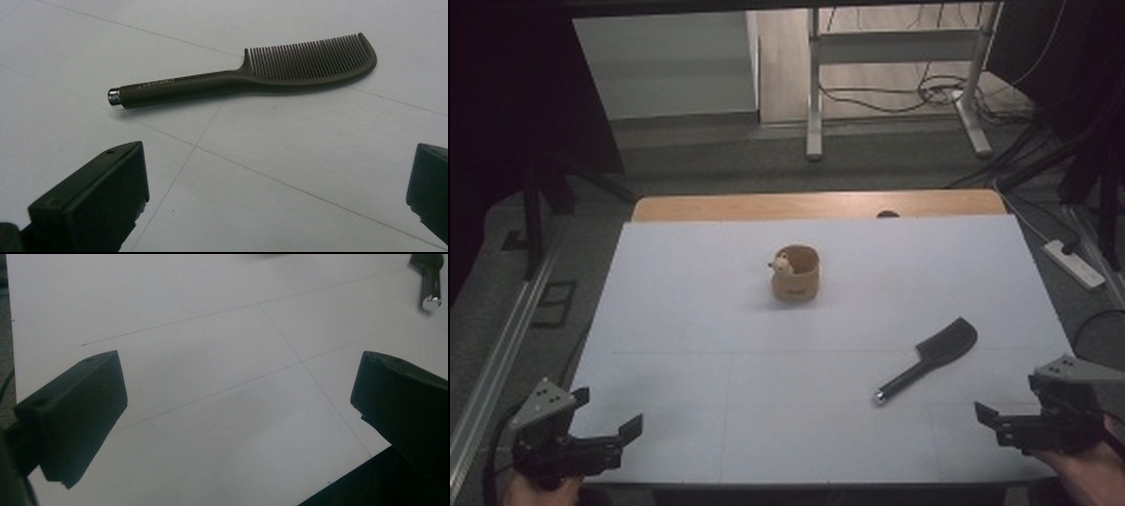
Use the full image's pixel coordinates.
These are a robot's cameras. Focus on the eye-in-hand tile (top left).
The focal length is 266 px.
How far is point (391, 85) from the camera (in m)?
0.21
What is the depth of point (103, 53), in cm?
26.0
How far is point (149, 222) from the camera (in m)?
0.18
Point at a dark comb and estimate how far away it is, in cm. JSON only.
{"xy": [250, 75], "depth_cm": 21.3}
